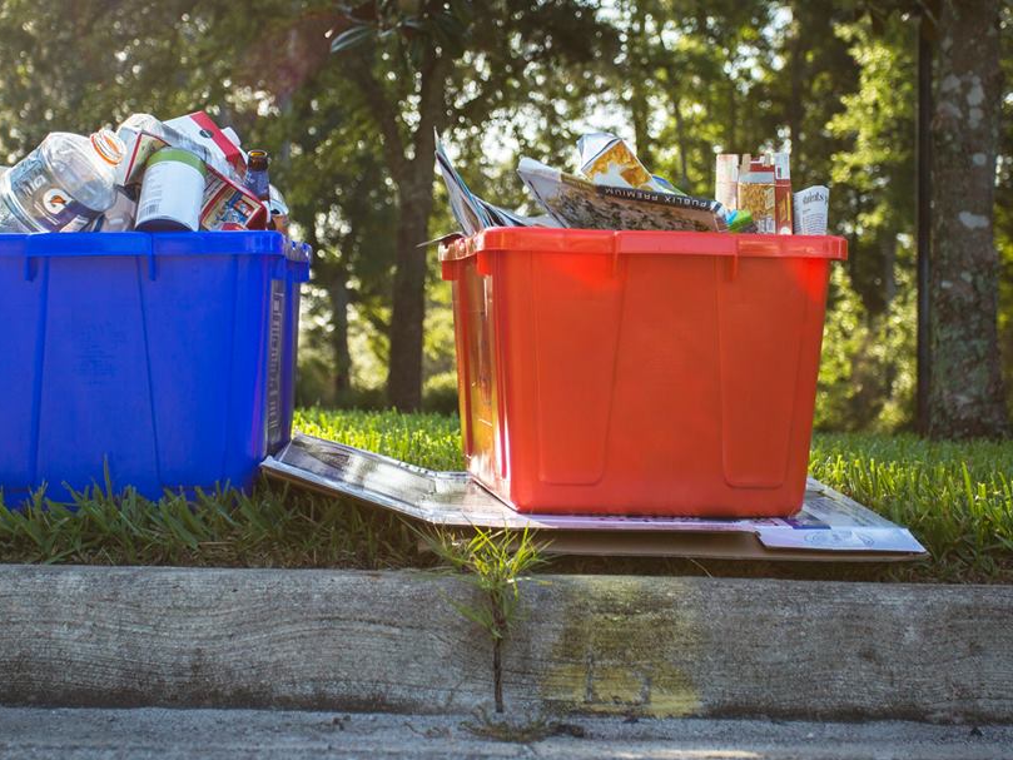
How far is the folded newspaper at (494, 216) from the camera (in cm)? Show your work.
Opposite edges: (435, 138), (559, 227)
Actual size ≈ 41.7 cm
Size in pixels = √((559 - 435)² + (227 - 138)²) = 153 px
Focal length ≈ 1140 px
Depth = focal length × actual size / size in pixels = 1140 × 41.7 / 153 = 310.7 cm
